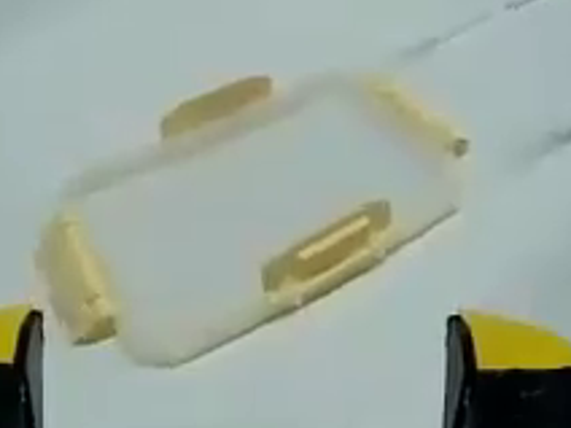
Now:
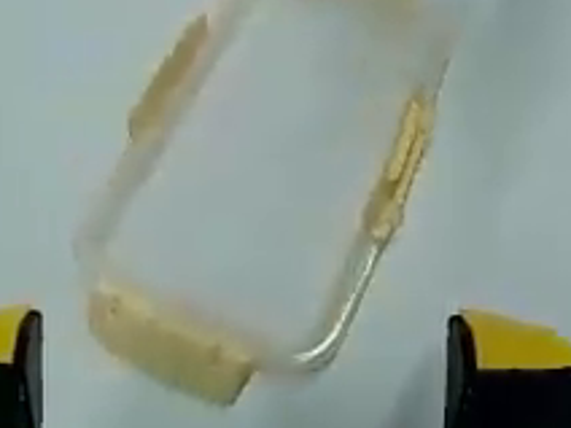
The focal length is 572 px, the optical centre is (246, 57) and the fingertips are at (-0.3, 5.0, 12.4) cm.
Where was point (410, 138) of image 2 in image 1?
[342, 237]
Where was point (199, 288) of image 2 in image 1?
[124, 256]
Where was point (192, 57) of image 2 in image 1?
[243, 104]
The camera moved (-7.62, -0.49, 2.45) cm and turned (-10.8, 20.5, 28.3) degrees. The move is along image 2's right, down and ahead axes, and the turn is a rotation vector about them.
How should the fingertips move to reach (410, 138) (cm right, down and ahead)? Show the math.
Same point in image 1: (342, 237)
Lens distortion: small
Corrected for the turn = (342, 237) rotated by (10.8, -20.5, -28.3) degrees = (188, 111)
Disparity in x = 188 − 410 = -222 px
Pixels from centre = 188 − 246 = -58 px
Depth = (focal length × move right − pixels from centre × move ahead) / disparity = (572 × (-7.62) − (-58) × 2.45) / (-222) = (-4358.64 − (-142.1)) / (-222) = -4216.54 / (-222) = 19.0 cm
Right of the camera ≈ 5.7 cm
Down from the camera ≈ 2.8 cm
From the fingertips = (right, down, depth) − fingertips = (5.7, 2.8, 19.0) − (-0.3, 5.0, 12.4) = (6.0, -2.2, 6.6) cm
Between the fingers? no
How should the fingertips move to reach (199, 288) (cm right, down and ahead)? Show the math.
Same point in image 1: (124, 256)
Lens distortion: significant, but it mostly cancels in the depth
Corrected for the turn = (124, 256) rotated by (10.8, -20.5, -28.3) degrees = (2, 247)
Disparity in x = 2 − 199 = -197 px
Pixels from centre = 2 − 246 = -244 px
Depth = (focal length × move right − pixels from centre × move ahead) / disparity = (572 × (-7.62) − (-244) × 2.45) / (-197) = (-4358.64 − (-597.8)) / (-197) = -3760.84 / (-197) = 19.1 cm
Right of the camera ≈ -1.6 cm
Down from the camera ≈ 8.2 cm
From the fingertips = (right, down, depth) − fingertips = (-1.6, 8.2, 19.1) − (-0.3, 5.0, 12.4) = (-1.3, 3.2, 6.7) cm
Between the fingers? no
